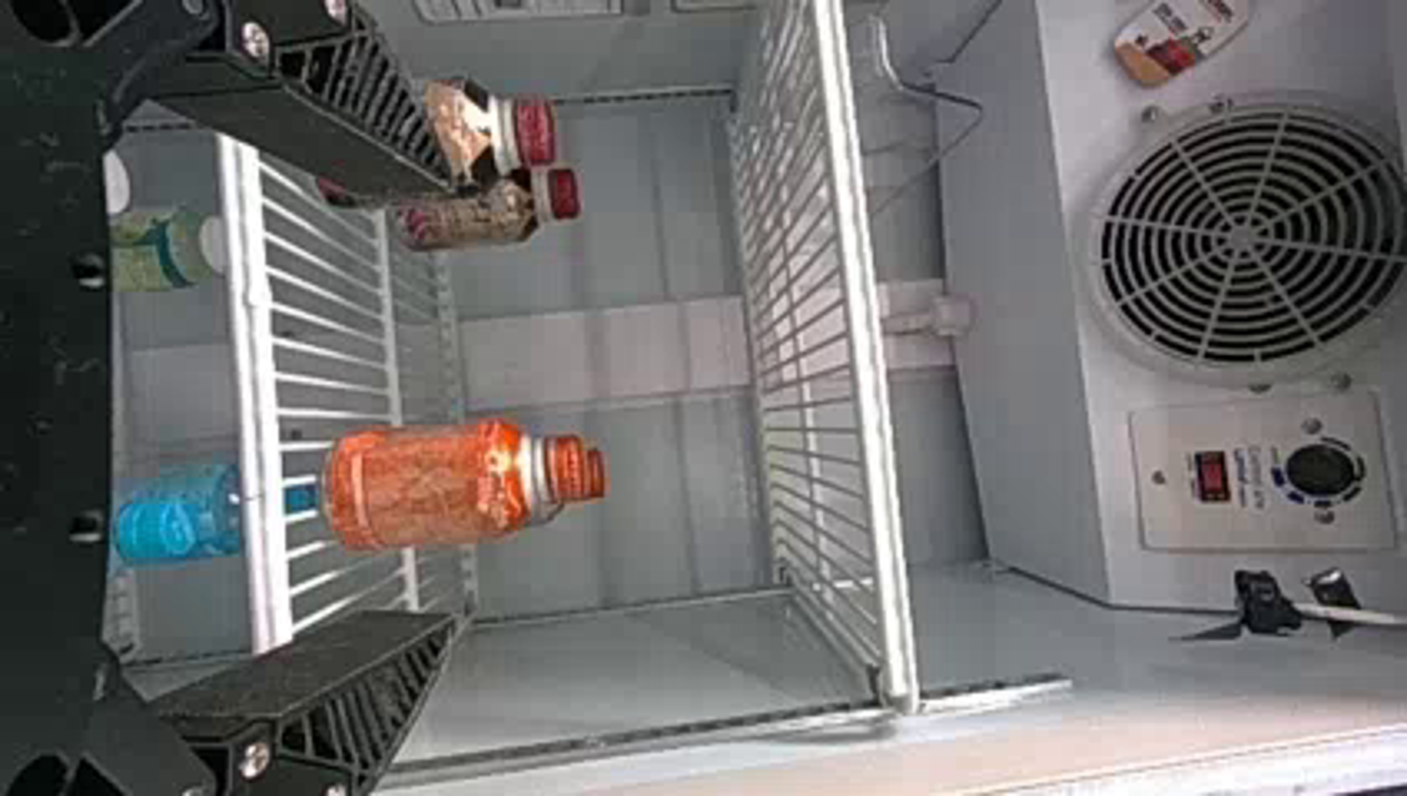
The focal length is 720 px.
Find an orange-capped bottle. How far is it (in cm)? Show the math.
Pixel: (443, 485)
Endpoints: (323, 494), (604, 471)
Size in the image = sqrt((604 - 323)^2 + (494 - 471)^2) = 282 px
True size ≈ 14.4 cm
Distance = focal length * true size / size in the image = 720 * 14.4 / 282 = 36.8 cm
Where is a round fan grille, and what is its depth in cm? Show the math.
Pixel: (1249, 263)
Endpoints: (1249, 104), (1249, 376)
Size in the image = 376 - 104 = 272 px
True size ≈ 17.1 cm
Distance = focal length * true size / size in the image = 720 * 17.1 / 272 = 45.3 cm
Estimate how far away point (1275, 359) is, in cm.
43.4
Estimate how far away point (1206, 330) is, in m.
0.451
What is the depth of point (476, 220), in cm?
51.3
